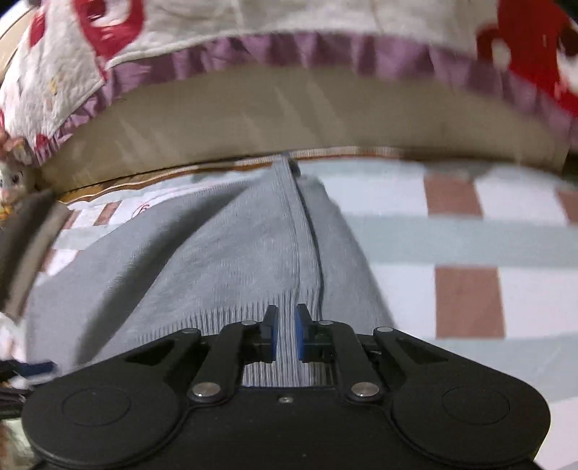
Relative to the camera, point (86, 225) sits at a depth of 47 centimeters.
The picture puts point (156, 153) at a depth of 45 centimeters.
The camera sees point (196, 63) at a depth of 27 centimeters.
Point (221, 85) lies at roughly 31 centimeters from the camera.
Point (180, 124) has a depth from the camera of 38 centimeters.
